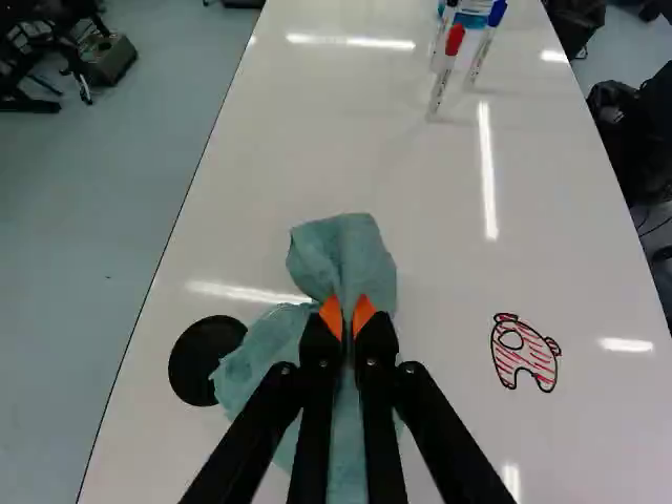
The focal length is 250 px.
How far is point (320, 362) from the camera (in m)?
0.125
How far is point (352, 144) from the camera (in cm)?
37.1
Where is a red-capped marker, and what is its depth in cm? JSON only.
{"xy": [456, 36], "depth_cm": 29.0}
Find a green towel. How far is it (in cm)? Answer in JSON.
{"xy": [339, 256], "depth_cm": 20.2}
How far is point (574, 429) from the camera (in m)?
0.233
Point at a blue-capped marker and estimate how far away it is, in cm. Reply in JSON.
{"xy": [490, 28], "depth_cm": 33.5}
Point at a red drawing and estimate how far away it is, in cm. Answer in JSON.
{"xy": [519, 347], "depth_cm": 26.3}
